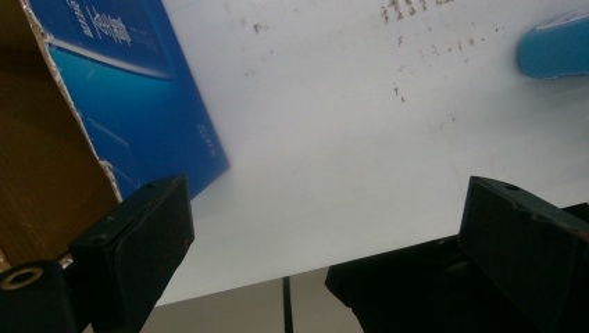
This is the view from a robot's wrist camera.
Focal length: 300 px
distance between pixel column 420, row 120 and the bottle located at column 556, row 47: 10.9 cm
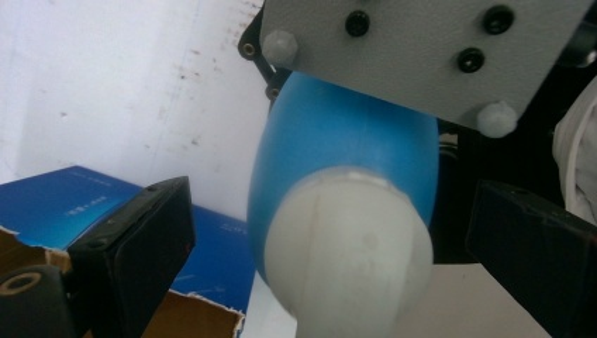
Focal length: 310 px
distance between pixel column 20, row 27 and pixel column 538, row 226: 48.3 cm
